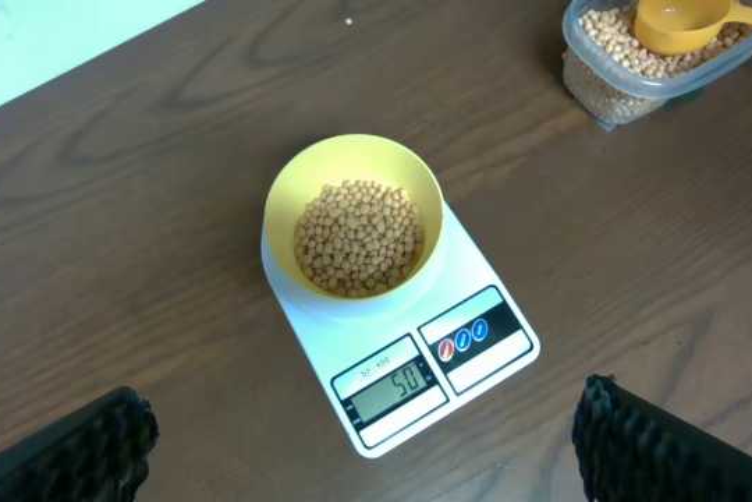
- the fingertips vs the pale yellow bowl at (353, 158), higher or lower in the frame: lower
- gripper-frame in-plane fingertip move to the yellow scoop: 0.251 meters to the right and 0.076 meters up
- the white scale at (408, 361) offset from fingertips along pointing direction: 0.188 meters
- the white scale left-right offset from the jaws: 0.032 meters to the right
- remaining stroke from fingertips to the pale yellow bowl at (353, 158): 0.260 meters
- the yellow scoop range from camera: 0.359 meters
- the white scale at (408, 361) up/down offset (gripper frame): 0.143 meters down
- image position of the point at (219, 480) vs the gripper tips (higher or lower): lower
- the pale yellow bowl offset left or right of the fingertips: 0.008 meters to the left
